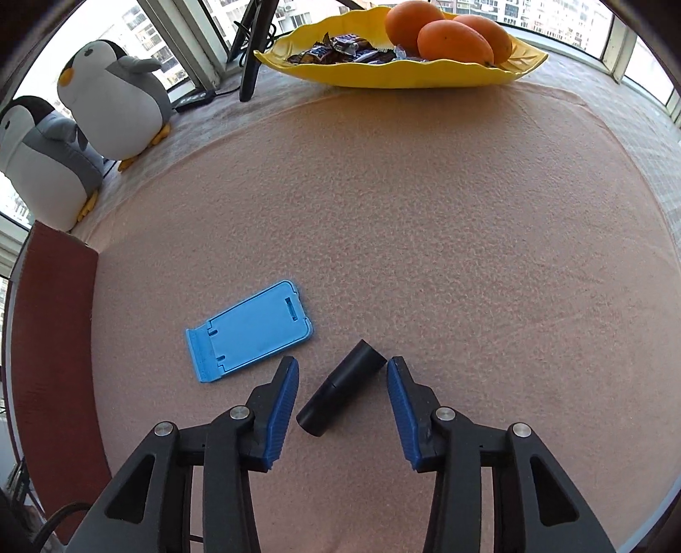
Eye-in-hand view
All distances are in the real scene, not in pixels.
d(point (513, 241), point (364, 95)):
7 inches
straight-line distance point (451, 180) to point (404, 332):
4 inches
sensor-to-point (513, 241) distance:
5 inches
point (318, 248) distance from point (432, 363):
4 inches
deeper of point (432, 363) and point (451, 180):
point (451, 180)
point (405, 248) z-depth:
6 inches
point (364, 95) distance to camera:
7 inches
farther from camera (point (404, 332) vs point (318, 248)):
point (318, 248)
